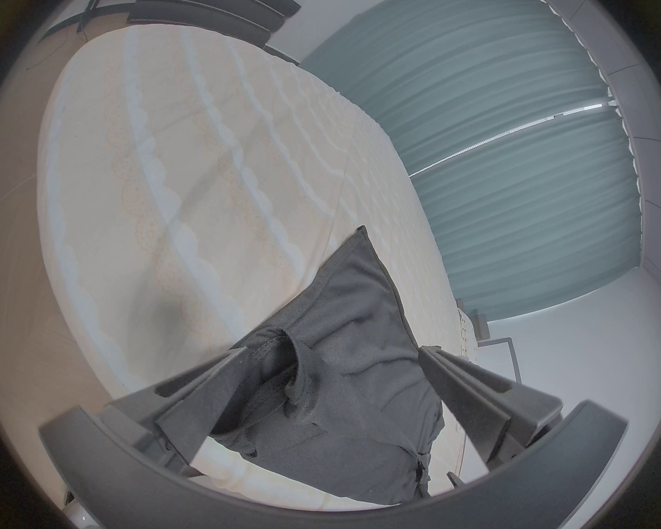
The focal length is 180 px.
The distance between the lens and the point at column 432, row 297 is 60cm.
The picture puts the point at column 323, row 234 at a depth of 21cm.
Between the point at column 270, row 122 and the point at column 241, row 196, the object deeper in the scene is the point at column 270, row 122.
The picture puts the point at column 267, row 301 at a depth of 14cm.
In terms of distance to the camera, between the point at column 462, row 241 and the point at column 223, row 167 the larger belongs to the point at column 462, row 241.
The distance of the point at column 267, row 301 from the point at column 223, row 167 is about 12cm.
In the real scene, the point at column 241, row 196 and the point at column 462, row 241 are separated by 179cm, point to point.
